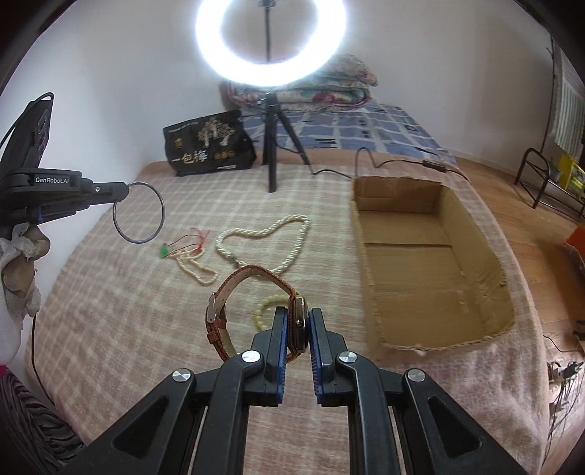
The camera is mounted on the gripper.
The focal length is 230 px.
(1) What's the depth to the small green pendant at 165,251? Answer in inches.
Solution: 13.3 in
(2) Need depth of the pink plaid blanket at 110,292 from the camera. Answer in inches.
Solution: 11.1 in
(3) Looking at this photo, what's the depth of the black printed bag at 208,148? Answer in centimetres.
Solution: 48.1 cm
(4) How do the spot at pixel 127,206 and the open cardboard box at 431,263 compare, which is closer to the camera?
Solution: The open cardboard box at 431,263
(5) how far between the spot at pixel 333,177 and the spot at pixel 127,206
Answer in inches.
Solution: 20.7 in
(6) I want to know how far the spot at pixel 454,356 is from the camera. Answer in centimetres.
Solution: 18.6 cm
